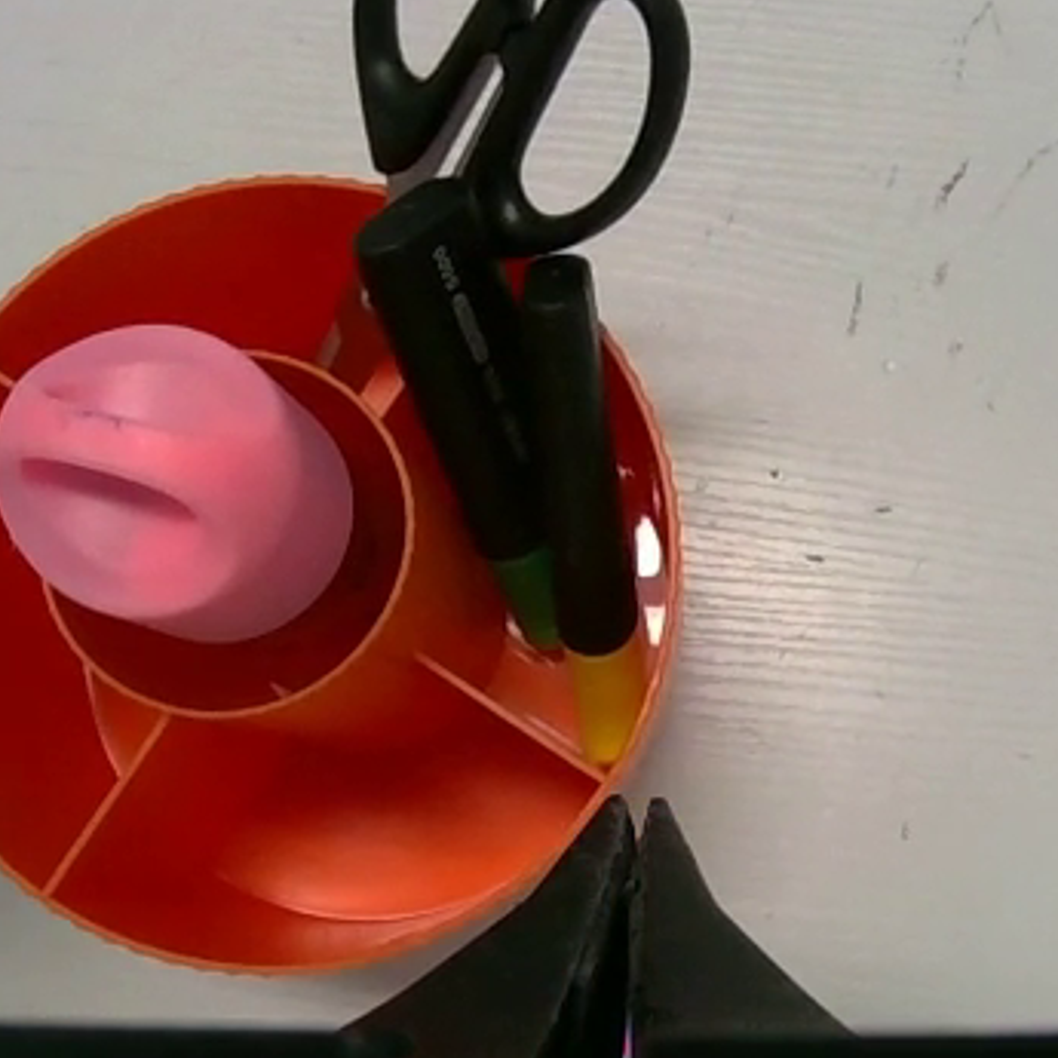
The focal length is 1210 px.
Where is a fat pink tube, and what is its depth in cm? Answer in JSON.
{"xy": [173, 483], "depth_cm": 15.5}
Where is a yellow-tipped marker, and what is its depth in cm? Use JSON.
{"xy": [584, 476], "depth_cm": 22.3}
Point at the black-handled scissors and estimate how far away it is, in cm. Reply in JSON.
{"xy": [516, 44], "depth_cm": 19.7}
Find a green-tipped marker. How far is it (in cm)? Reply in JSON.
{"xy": [464, 354], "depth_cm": 21.1}
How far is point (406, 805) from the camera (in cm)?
28.2
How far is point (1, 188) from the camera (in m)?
0.327
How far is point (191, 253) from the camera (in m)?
0.236
